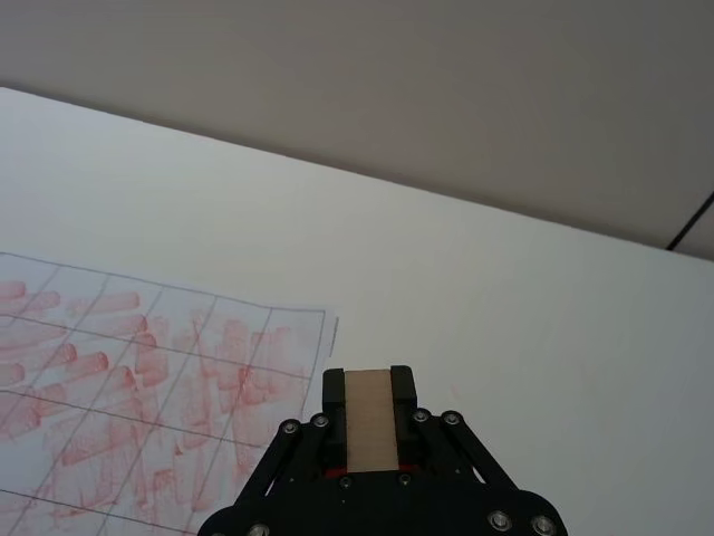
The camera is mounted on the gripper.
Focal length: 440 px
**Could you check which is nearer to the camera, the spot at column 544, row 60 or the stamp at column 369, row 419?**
stamp at column 369, row 419

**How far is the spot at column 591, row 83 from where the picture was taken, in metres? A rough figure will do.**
0.25

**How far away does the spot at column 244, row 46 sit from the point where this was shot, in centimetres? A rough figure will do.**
29

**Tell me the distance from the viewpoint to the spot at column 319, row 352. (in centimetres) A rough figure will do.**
24

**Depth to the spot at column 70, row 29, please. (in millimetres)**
319

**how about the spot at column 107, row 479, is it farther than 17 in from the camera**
Nope

